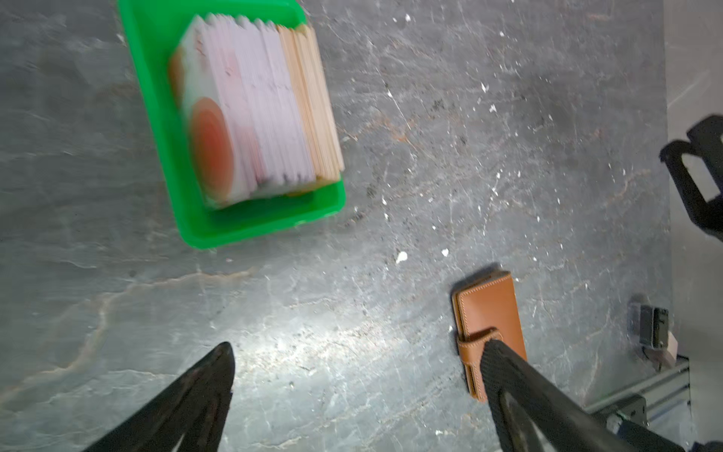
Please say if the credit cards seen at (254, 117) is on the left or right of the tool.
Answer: left
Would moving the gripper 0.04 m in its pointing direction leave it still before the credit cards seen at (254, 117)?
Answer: yes
